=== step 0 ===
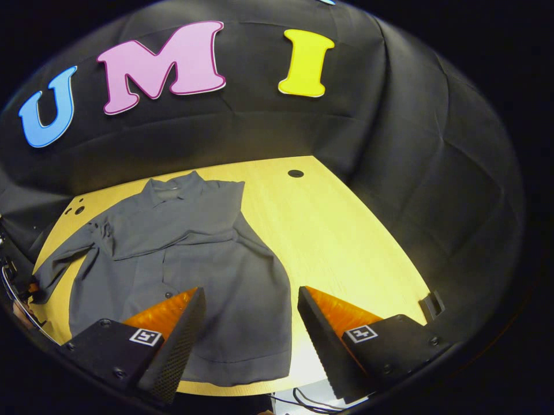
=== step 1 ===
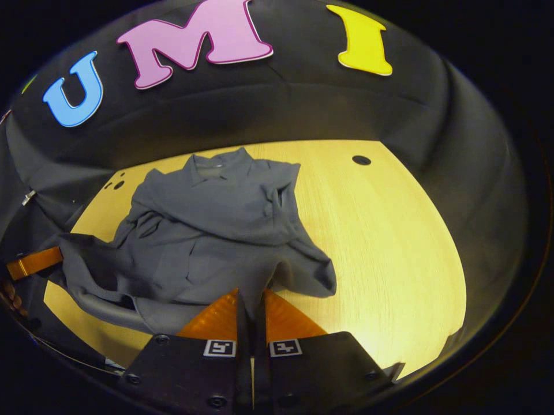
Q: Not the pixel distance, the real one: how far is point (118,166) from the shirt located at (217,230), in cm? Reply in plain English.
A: Around 70.5 cm, point to point.
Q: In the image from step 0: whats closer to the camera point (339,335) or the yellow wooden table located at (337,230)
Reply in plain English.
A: Point (339,335) is closer.
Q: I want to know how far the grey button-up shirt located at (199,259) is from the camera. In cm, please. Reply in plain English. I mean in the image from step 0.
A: I'd estimate 34.4 cm.
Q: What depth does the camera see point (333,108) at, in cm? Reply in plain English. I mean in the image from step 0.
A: Its depth is about 56.1 cm.
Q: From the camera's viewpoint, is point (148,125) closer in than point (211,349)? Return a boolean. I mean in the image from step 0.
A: False
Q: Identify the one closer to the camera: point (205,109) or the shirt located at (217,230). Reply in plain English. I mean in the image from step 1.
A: The shirt located at (217,230), I think.
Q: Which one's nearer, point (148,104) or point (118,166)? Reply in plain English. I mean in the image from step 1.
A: Should be point (148,104).
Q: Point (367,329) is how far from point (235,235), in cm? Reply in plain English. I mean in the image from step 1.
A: It comes to 27.7 cm.
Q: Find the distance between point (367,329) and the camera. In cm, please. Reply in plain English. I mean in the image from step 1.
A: Close to 19.6 cm.
